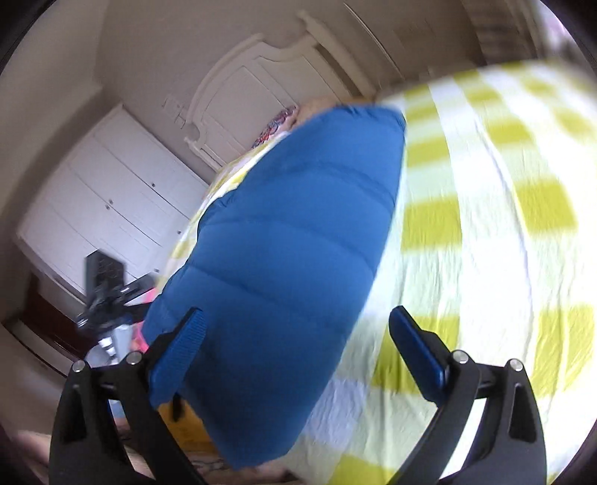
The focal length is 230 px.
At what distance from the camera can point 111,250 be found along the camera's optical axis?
1.596 meters

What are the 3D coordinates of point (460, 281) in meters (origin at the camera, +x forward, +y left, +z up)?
(0.127, -0.112, -0.024)

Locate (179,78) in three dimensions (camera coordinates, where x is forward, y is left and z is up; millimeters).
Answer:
(1220, 884, 1265)

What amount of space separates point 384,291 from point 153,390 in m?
0.170

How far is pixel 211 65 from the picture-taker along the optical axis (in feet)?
3.538

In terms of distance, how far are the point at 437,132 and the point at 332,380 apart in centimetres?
29.8

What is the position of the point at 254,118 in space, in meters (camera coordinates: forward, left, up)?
(1.355, 0.283, 0.856)

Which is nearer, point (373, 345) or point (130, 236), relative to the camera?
point (373, 345)

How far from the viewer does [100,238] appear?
1530mm

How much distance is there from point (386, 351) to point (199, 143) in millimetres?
2093

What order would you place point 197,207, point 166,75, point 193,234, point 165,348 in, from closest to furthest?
point 165,348 < point 193,234 < point 166,75 < point 197,207

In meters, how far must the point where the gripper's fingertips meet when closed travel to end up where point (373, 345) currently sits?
0.078

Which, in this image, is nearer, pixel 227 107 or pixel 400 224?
pixel 400 224

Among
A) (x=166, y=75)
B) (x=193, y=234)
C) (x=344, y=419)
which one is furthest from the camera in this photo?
(x=166, y=75)

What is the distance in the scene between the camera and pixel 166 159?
199.6 cm

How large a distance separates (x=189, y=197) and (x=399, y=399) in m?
2.425

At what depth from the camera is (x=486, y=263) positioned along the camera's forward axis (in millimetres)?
116

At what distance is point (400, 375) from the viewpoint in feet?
0.433

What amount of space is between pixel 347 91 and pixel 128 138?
213.4 centimetres

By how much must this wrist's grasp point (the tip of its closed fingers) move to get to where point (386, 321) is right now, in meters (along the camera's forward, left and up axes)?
(0.034, -0.069, -0.022)

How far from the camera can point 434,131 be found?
0.228 m

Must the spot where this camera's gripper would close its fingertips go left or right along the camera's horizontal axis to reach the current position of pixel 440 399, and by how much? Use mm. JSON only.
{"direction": "right", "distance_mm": 50}

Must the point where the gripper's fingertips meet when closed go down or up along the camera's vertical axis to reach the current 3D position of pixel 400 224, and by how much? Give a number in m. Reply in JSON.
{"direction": "up", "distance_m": 0.057}

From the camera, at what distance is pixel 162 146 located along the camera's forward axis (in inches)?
77.00

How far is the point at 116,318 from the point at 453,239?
1.254 ft

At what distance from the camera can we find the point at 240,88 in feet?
3.822

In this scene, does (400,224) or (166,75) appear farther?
(166,75)
